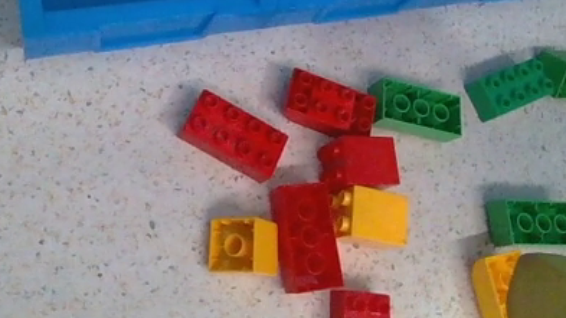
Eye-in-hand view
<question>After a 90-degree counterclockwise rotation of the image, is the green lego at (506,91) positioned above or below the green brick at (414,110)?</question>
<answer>Above</answer>
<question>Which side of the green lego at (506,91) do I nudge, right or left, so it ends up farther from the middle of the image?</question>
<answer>Left</answer>
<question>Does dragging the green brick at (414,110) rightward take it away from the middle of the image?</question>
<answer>Yes</answer>
